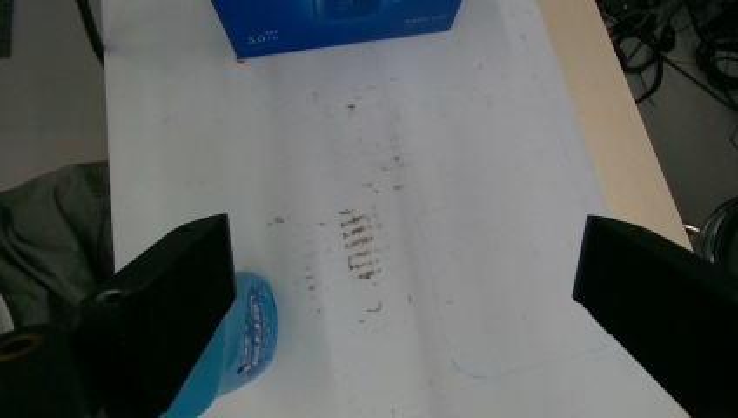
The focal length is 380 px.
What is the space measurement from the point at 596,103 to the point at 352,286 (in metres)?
0.352

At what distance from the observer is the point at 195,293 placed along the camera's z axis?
0.077 m

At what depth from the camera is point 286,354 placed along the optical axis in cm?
35.4

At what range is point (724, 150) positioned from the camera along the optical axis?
118.7cm

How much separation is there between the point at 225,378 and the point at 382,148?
26.2 cm

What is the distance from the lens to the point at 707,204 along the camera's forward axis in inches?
45.02

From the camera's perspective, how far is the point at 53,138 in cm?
107.3

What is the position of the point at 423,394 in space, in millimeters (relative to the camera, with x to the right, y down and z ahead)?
(52, 173, 350)

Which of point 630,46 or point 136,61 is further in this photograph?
point 630,46

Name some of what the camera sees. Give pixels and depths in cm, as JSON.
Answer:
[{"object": "box", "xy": [340, 21], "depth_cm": 39.1}, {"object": "bottle", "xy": [248, 335], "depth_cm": 26.1}]

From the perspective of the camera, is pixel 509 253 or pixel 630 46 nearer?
pixel 509 253

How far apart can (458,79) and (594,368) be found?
32.8 cm

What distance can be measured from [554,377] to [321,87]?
1.236 ft

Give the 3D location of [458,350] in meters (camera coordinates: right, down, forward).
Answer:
(0.086, 0.136, 0.360)

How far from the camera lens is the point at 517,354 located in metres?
0.362

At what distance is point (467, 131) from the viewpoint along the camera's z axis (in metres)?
0.412

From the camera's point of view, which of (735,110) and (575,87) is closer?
(575,87)

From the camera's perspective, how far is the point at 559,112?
0.422m
